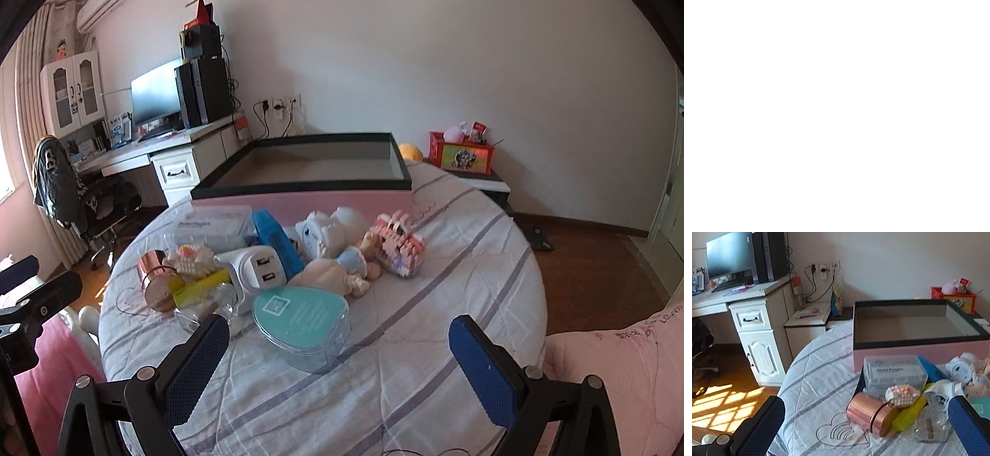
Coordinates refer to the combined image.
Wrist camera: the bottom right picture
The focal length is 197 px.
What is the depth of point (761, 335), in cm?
114.0
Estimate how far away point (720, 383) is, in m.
1.366
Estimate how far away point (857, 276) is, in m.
1.498
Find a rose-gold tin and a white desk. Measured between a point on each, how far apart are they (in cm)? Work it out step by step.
Rose-gold tin: pixel (869, 414), depth ≈ 22.8 cm
White desk: pixel (753, 311), depth ≈ 105.4 cm
Gap in the image plane ≈ 72.9 cm
Depth gap = 105.4 - 22.8 = 82.6 cm
Distance = √(gap in the image plane² + depth gap²) = √(72.9² + 82.6²) = 110.2 cm
